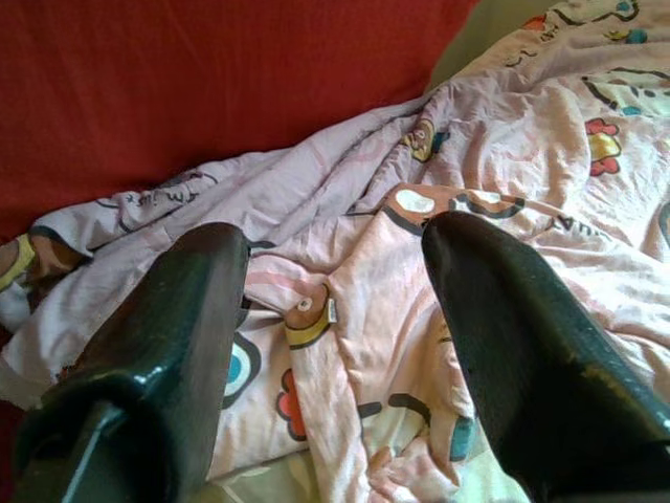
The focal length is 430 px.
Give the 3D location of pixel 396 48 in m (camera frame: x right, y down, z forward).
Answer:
(0.089, -0.262, 0.550)

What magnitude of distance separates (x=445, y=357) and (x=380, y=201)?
0.19 meters

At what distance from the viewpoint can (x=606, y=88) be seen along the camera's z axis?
0.70 m

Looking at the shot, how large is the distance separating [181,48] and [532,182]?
44.4 cm

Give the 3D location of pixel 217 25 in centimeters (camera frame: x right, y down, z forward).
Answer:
(-9.8, -19.4, 36.6)

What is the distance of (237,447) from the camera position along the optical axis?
0.35 m

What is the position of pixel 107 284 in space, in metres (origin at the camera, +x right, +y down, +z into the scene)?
(-0.215, 0.036, 0.408)

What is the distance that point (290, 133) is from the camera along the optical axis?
1.837 feet

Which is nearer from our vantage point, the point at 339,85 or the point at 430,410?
the point at 430,410

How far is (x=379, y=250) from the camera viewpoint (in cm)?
41.0

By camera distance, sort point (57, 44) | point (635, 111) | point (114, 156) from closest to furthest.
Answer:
point (57, 44), point (114, 156), point (635, 111)

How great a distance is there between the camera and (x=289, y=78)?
0.47 m

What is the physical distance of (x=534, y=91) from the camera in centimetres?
69.8

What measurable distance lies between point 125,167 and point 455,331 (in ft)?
1.42

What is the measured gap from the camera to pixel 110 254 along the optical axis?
0.42 m

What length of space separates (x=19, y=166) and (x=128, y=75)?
0.388 ft

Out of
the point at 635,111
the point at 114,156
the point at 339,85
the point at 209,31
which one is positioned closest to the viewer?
the point at 209,31

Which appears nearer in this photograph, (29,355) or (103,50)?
(103,50)

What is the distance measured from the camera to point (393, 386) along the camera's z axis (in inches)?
14.26

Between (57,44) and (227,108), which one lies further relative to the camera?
(227,108)

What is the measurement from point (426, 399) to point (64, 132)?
38.2 centimetres

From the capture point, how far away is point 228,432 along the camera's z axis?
1.148 feet

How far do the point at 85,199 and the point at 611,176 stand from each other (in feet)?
2.15
